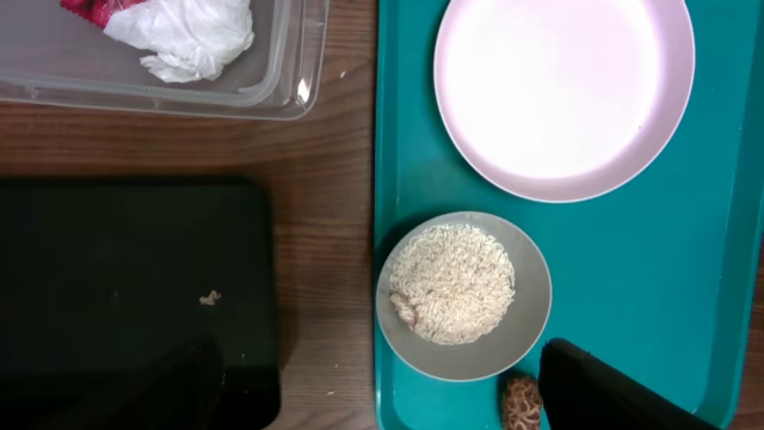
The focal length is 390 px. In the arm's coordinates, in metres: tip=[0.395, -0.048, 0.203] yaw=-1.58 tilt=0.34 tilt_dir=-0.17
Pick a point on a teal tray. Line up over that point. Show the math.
Teal tray: pixel (651, 249)
Spot straight below the gripper: (366, 228)
Gap right in the picture ≈ 0.231 m
Gap up in the picture ≈ -0.016 m
Picture right, in the arm's axes = (cos(yaw), sin(yaw)) = (cos(-1.58), sin(-1.58)) = (-0.009, -1.000)
Picture up, in the arm's axes = (-sin(yaw), cos(yaw)) = (1.000, -0.009)
Move = gap right × picture right + gap up × picture up = 0.231 × (-0.009, -1.000) + (-0.016) × (1.000, -0.009) = (-0.018, -0.231) m
New position = tip + move = (0.395, -0.048) + (-0.018, -0.231) = (0.377, -0.279) m
Length of the move = √((-0.018)² + (-0.231)²) = 0.232 m
Already lined up (within 0.02 m)? 0.232 ≥ 0.02, so no
